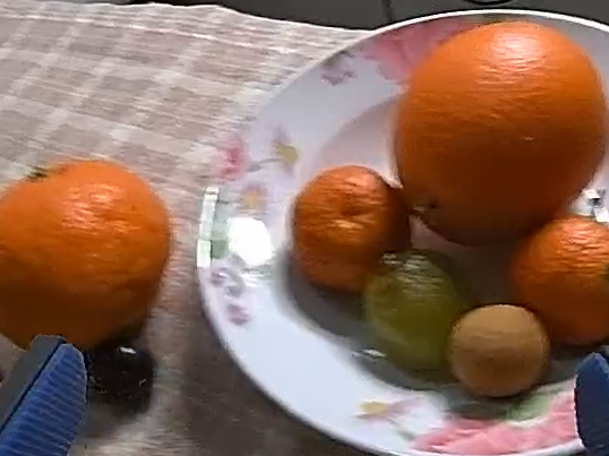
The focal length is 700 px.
Would the big orange at pixel [505, 113] overhang the gripper more than the small brown fruit at pixel [499, 343] does?
Yes.

True or false: the big orange at pixel [505, 113] is not smaller than the small brown fruit at pixel [499, 343] in real life?
True.

Suppose the green fruit at pixel [418, 297] and a cup placed at the exact middle of the image trade positions. Which way does the green fruit at pixel [418, 297] travel, left or right?
Left.

If your eyes travel up the frame, which of the green fruit at pixel [418, 297] or the big orange at pixel [505, 113] is the final one they meet?
The big orange.

